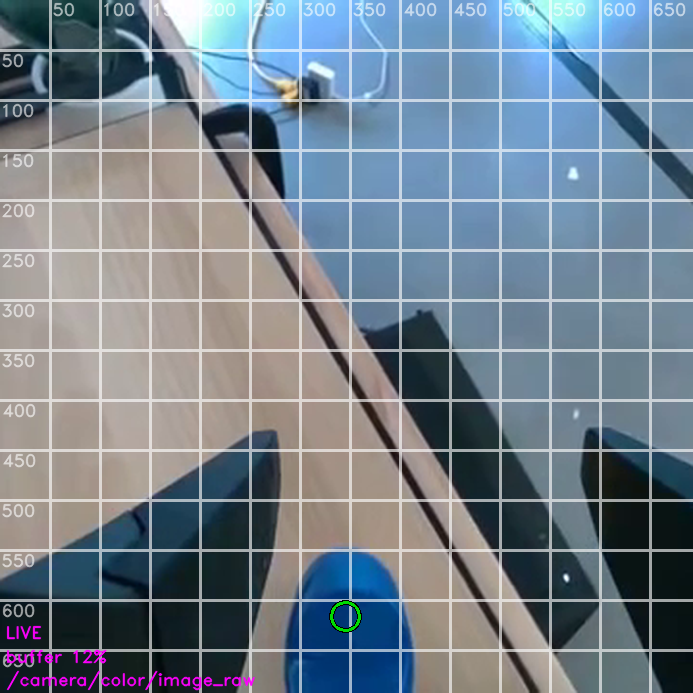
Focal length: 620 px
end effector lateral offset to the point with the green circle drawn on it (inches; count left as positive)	0.9
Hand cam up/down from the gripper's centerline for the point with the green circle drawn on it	down
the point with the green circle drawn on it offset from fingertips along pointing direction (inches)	2.1
